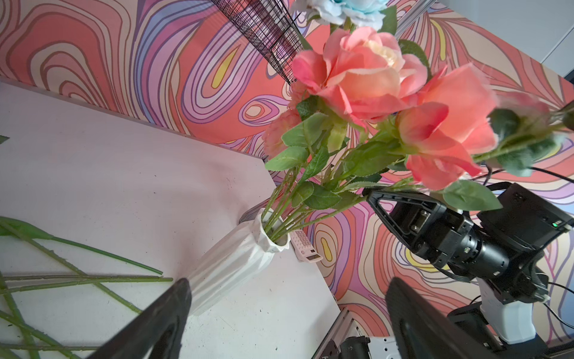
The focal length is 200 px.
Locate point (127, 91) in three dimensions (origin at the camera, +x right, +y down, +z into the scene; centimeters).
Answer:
(-42.2, -20.7, 52.2)

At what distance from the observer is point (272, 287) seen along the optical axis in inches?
22.47

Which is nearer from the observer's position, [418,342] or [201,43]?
[418,342]

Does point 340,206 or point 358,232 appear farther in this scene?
point 358,232

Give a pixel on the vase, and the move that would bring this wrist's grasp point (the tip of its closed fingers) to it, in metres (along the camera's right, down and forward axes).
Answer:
(236,264), offset (-0.079, 0.075, 0.214)

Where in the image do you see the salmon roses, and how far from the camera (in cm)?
[360, 74], 12.9 cm

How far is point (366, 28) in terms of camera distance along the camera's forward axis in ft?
0.448

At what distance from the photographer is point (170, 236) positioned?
1.431 feet

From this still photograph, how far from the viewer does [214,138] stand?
2.626ft

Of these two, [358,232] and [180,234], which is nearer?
[180,234]

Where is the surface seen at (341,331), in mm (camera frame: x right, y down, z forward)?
(180, 495, 686)

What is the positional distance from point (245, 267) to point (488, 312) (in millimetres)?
397

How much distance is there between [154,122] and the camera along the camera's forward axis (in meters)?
0.620

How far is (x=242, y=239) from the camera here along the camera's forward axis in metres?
0.305

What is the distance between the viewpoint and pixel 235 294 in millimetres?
474

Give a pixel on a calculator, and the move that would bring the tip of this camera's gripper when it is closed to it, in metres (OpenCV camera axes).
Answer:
[304, 247], offset (0.062, 0.208, 0.691)

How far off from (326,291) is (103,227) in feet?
2.298

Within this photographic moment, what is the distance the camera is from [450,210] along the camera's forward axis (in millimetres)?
243

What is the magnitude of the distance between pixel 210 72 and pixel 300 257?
64.9 cm

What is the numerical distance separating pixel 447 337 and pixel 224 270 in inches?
12.18
